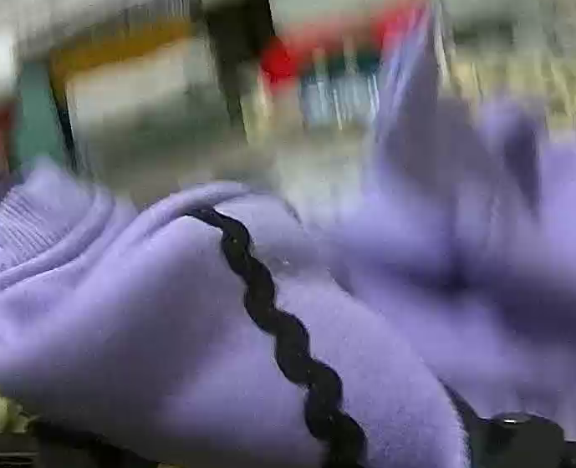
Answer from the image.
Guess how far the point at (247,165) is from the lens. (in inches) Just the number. 25.2
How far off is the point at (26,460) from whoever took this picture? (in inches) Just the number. 3.3
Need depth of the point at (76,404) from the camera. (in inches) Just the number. 3.5
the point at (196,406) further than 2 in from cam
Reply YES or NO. YES
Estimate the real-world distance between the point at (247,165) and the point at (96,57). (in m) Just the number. 0.237
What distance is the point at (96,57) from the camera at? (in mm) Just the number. 693
